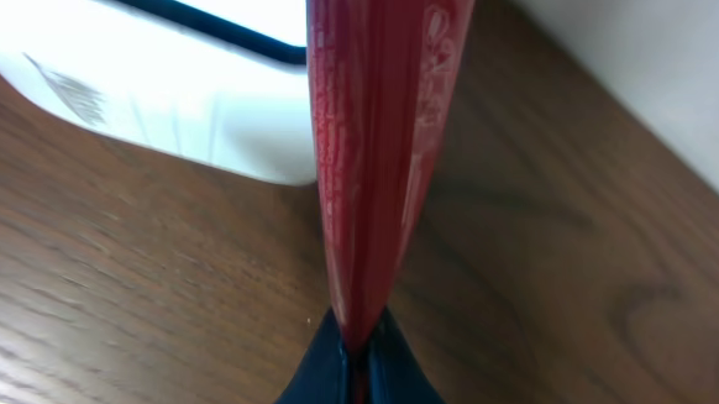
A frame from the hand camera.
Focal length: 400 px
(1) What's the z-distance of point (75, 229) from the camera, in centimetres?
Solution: 13 cm
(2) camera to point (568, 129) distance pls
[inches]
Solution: 8 in
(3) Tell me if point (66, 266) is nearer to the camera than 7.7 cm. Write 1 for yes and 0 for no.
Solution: 0
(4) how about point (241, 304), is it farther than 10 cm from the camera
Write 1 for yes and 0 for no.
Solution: 1
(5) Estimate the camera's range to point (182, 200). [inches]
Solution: 6 in
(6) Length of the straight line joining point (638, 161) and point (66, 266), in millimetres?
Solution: 269 mm
